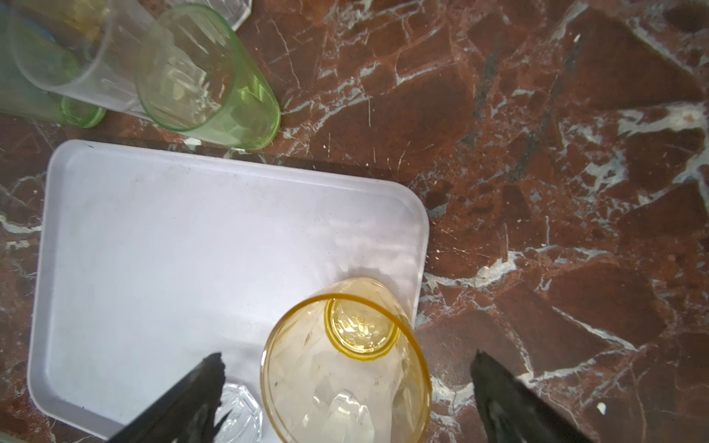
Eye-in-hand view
<question>Give the pixel coordinates of the tray.</question>
<answer>(172, 237)</answer>
<question>What's the camera's distance to the point at (479, 148)?</question>
<answer>0.195 meters</answer>
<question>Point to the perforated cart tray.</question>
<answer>not in frame</answer>
<question>I want to know how far the point at (547, 175) is from the camera.</question>
<answer>0.186 meters</answer>
